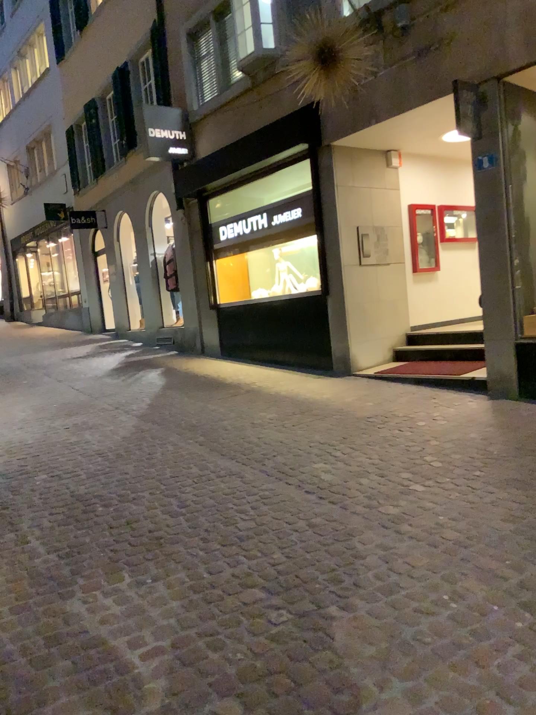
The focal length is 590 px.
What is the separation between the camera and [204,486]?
401cm

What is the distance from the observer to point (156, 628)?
239cm

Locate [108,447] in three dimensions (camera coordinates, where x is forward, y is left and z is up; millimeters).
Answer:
(4969, 1330, -819)

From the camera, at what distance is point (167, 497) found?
3828mm

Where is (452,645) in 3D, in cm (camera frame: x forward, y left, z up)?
(222, -70, -111)

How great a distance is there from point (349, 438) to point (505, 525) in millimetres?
1809

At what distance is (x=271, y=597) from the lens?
2.58m

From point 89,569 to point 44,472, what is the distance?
1693 millimetres

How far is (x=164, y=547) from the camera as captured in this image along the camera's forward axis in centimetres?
312

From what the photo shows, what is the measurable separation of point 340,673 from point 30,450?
12.1ft

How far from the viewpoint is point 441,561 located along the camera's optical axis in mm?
2846

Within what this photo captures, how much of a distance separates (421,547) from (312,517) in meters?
0.68

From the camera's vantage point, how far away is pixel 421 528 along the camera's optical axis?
10.5 feet

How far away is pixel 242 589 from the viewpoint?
266 cm

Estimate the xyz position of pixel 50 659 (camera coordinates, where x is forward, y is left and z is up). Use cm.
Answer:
(222, 82, -117)

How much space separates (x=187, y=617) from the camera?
246cm
